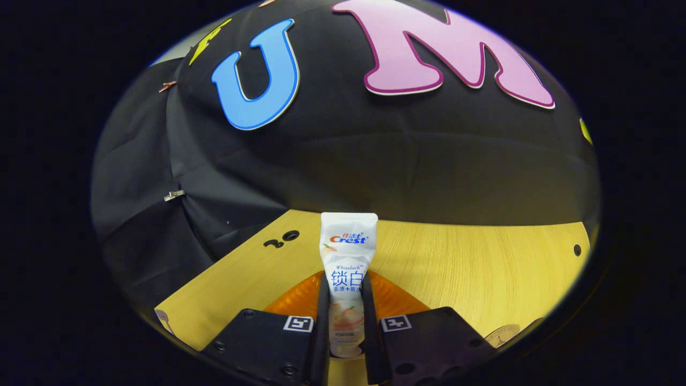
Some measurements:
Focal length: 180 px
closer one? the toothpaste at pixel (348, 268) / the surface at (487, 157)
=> The toothpaste at pixel (348, 268)
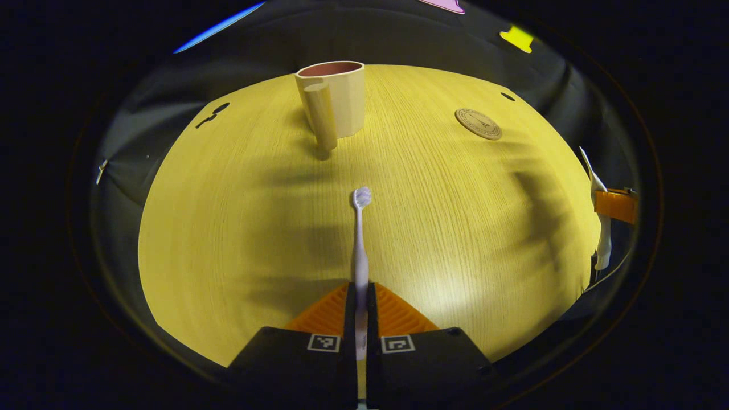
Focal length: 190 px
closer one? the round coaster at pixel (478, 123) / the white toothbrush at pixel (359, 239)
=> The white toothbrush
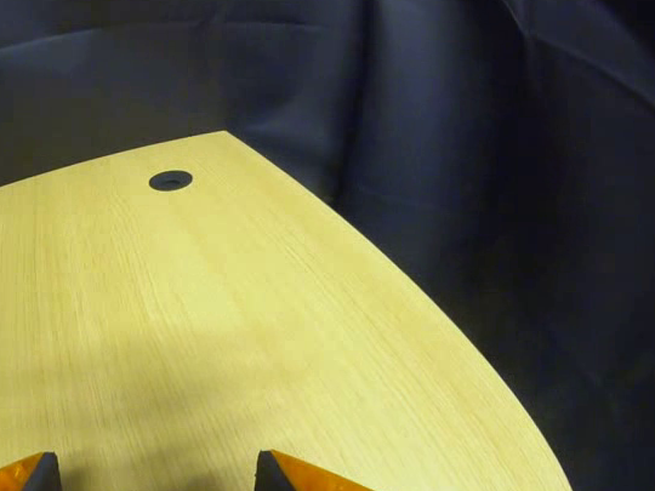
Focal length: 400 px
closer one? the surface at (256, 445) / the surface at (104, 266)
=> The surface at (256, 445)
